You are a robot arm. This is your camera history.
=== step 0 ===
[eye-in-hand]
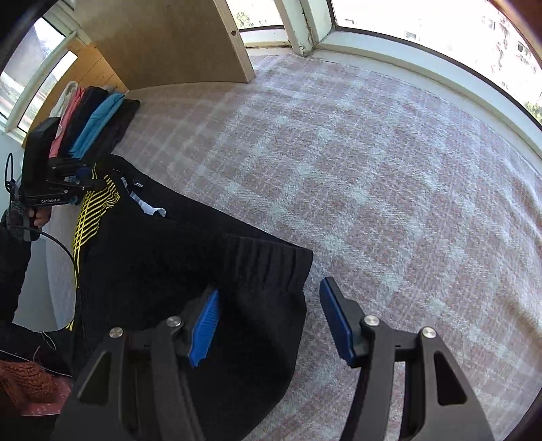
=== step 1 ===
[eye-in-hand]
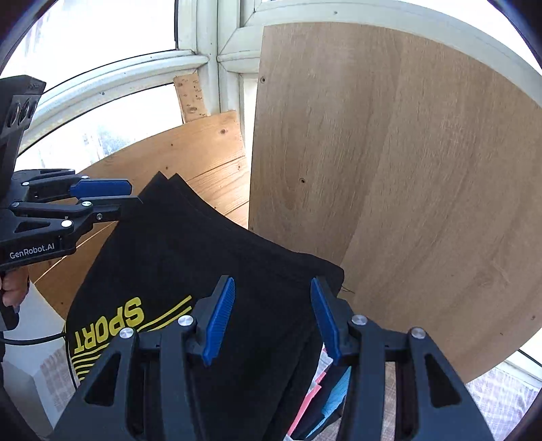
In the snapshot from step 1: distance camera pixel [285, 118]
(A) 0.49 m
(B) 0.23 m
B
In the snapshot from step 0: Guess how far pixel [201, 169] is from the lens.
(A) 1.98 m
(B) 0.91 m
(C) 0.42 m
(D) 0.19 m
D
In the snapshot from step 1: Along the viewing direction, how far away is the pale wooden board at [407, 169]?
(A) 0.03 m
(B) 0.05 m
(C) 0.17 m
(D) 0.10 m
C
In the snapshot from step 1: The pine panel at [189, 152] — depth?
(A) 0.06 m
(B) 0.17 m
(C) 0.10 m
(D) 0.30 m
D
